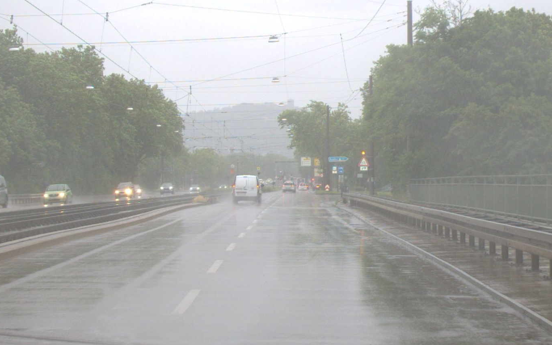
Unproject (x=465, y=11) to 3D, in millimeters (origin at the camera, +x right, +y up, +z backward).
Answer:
(10561, 8951, -77062)

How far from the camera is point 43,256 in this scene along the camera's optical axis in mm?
24430

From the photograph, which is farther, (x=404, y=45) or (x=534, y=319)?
(x=404, y=45)

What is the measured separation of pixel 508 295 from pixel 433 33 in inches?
2396

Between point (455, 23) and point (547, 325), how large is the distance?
62.6 m

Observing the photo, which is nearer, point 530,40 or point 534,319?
point 534,319

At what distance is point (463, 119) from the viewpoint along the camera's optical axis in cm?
7447

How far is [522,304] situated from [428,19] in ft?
202

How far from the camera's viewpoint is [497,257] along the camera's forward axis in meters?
23.1

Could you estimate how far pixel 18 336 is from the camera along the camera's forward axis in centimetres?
1296

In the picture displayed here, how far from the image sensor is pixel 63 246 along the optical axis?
87.3ft

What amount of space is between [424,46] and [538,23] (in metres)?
6.39

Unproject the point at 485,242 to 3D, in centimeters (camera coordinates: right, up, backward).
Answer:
(386, -128, -2536)

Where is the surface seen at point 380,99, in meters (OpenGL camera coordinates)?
(6.02, 4.17, -79.75)

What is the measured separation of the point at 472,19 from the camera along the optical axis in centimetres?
7725

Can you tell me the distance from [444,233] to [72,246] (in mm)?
9029

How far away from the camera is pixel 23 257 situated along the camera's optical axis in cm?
2315

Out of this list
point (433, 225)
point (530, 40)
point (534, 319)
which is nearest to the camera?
point (534, 319)

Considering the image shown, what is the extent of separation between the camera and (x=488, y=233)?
882 inches

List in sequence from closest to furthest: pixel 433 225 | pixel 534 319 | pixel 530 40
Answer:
pixel 534 319 < pixel 433 225 < pixel 530 40

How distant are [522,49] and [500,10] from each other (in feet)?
9.77

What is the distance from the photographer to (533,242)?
18242 millimetres
